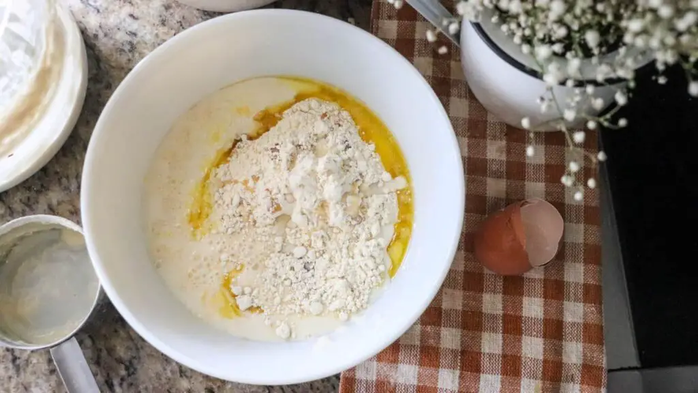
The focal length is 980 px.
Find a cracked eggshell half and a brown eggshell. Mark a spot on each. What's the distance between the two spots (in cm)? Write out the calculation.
Cracked eggshell half: pixel (519, 237), depth ≈ 61.9 cm
Brown eggshell: pixel (502, 243), depth ≈ 62.3 cm
Difference in the image plane ≈ 1.1 cm
Depth difference = 62.3 − 61.9 = 0.4 cm
Straight-line distance = √(difference in the image plane² + depth difference²) = √(1.1² + 0.4²) = 1.2 cm
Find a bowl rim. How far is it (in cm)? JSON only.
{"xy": [144, 328], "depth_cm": 59.3}
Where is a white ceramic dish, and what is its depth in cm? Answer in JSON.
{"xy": [209, 74], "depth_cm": 64.7}
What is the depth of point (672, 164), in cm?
65.5
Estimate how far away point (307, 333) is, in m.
0.638
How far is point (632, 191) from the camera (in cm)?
66.2
